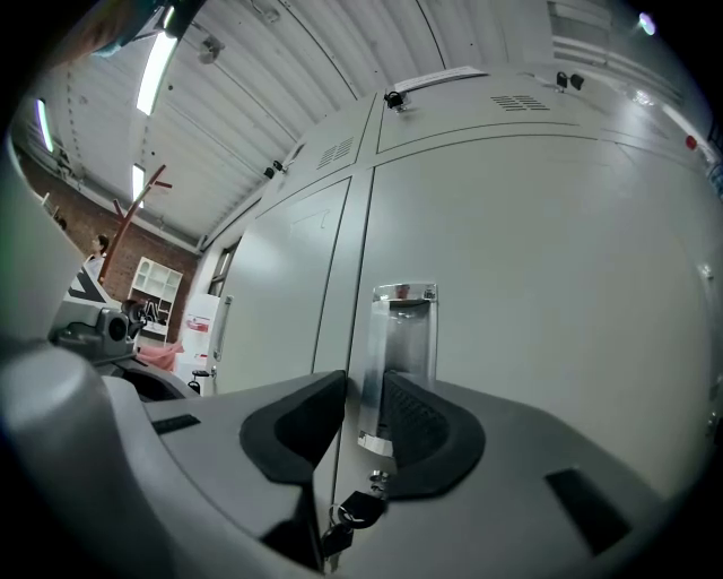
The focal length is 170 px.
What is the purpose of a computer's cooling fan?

A cooling fan moves air through the computer to carry heat away from its components.

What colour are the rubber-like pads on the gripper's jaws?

Black

Based on this photo, what's the distance between the spot at pixel 343,201 and the handle @ 403,339?

That's roughly 15.0 cm.

How far does the camera sit from the handle @ 403,339?

Around 10.6 cm.

Depth check: which is nearer the camera, the spot at pixel 299,386 or the spot at pixel 347,417?

The spot at pixel 299,386 is closer to the camera.

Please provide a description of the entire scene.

A gripper with dark pads is positioned around a shiny metal handle on a pale grey cabinet, with keys hanging below the handle. The cabinet has several doors, some with vent slots and keys in their locks. In the background there are a brick wall, a white shelving unit, and a pale ribbed ceiling with bright strip lights.

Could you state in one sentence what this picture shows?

The picture shows a wide-angle view of a gripper at the metal handle of a pale grey cabinet in an indoor room.

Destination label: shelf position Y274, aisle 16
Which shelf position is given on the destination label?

Y274

